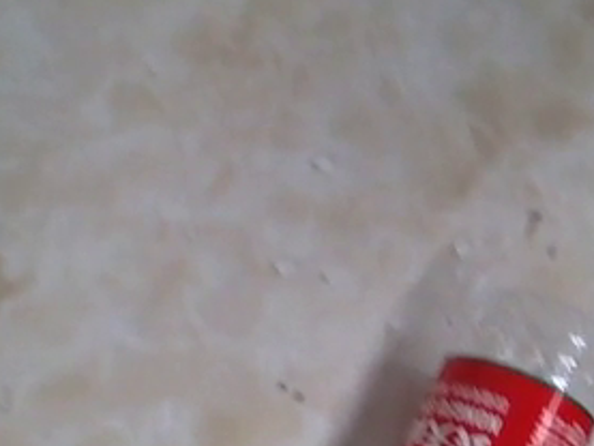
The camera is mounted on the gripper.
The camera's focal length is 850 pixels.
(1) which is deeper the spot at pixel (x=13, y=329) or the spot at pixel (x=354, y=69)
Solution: the spot at pixel (x=354, y=69)
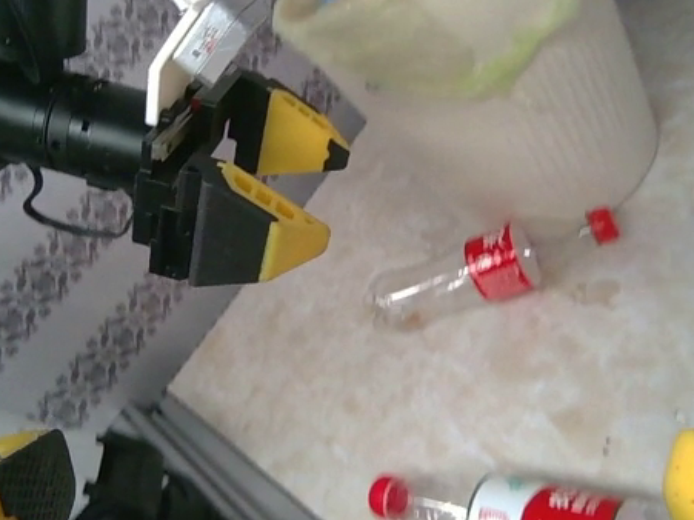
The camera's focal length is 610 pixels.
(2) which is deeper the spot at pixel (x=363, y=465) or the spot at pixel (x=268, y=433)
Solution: the spot at pixel (x=268, y=433)
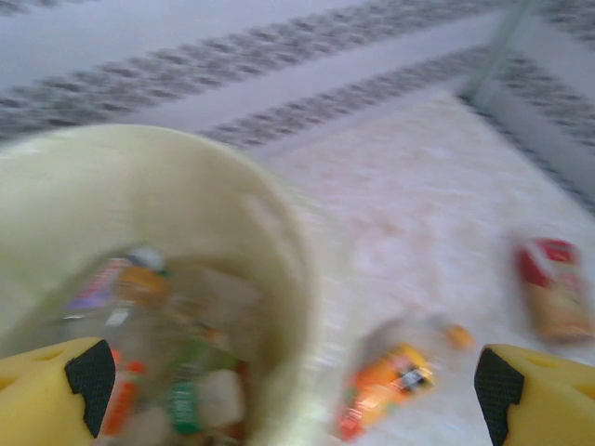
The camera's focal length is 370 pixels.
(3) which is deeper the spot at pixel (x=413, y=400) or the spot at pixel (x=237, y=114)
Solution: the spot at pixel (x=237, y=114)
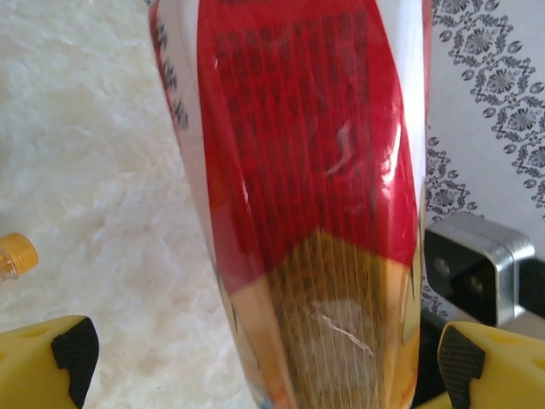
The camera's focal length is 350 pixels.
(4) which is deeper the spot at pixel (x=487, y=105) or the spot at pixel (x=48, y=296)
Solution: the spot at pixel (x=487, y=105)
